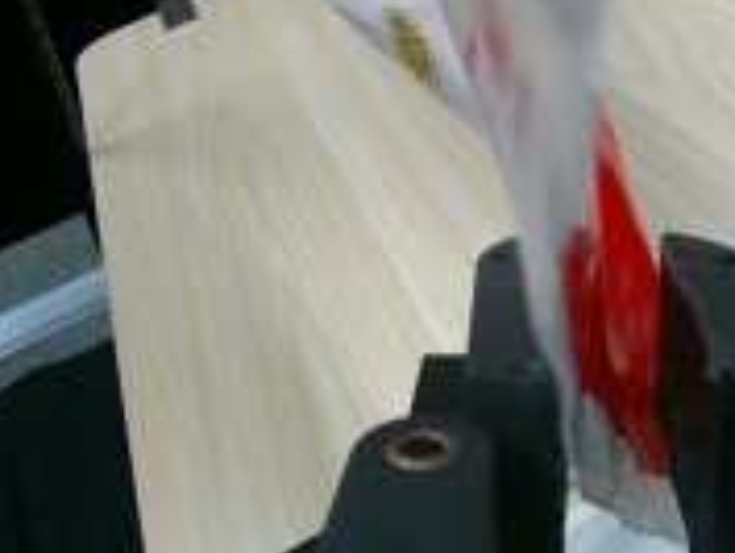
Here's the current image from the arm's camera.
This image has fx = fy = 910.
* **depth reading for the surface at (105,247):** 414 mm
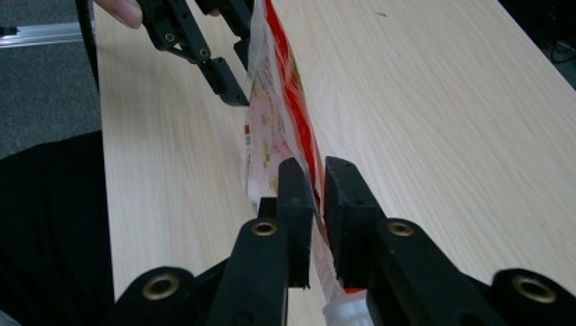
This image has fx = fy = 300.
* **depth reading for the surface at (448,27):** 436 mm
